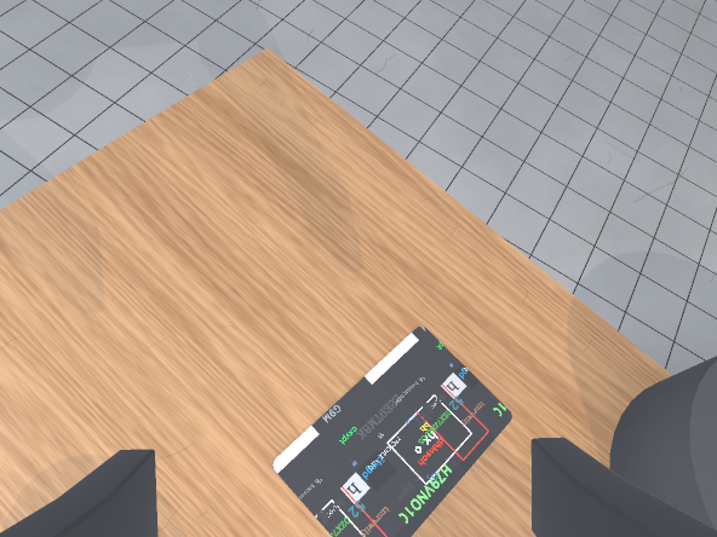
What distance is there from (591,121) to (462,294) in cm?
14.6

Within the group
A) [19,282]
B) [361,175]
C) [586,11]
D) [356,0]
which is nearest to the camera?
[19,282]

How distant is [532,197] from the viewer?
0.297m

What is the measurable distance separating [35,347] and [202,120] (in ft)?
0.421

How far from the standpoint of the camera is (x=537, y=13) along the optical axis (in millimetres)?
369

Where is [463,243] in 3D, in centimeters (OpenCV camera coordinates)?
(5.0, -1.2, 27.5)

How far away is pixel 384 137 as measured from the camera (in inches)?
11.70

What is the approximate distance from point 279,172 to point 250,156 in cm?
1.6

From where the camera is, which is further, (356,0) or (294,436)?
(356,0)

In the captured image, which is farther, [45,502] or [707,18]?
[707,18]

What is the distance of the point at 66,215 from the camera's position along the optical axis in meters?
0.244

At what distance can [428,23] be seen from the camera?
345 millimetres

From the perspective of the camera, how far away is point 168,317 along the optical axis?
0.759 feet

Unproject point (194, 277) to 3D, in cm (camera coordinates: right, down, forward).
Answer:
(-6.9, 0.4, 24.1)

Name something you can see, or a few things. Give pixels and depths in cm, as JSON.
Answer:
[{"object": "card", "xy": [393, 448], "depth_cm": 22.3}]

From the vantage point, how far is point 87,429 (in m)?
0.207

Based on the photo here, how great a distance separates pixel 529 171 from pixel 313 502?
19.8 cm

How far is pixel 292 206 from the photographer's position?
0.267m
